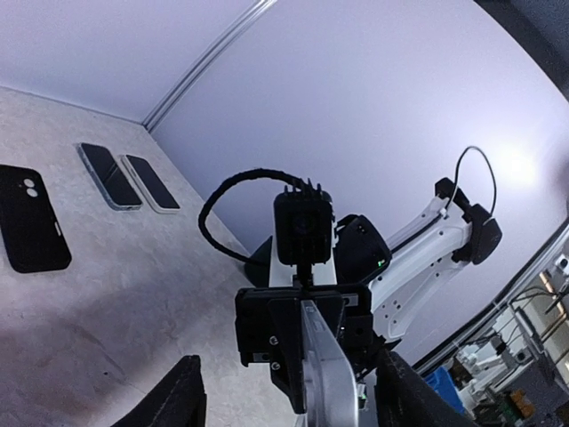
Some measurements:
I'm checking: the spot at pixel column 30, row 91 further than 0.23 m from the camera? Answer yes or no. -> Yes
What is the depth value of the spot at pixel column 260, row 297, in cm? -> Approximately 21.6 cm
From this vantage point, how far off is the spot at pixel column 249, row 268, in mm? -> Approximately 627 mm
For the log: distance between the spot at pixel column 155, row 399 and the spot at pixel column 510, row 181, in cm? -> Approximately 84.9 cm
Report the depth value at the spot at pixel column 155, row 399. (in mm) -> Approximately 65 mm
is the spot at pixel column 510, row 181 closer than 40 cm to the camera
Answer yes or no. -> No
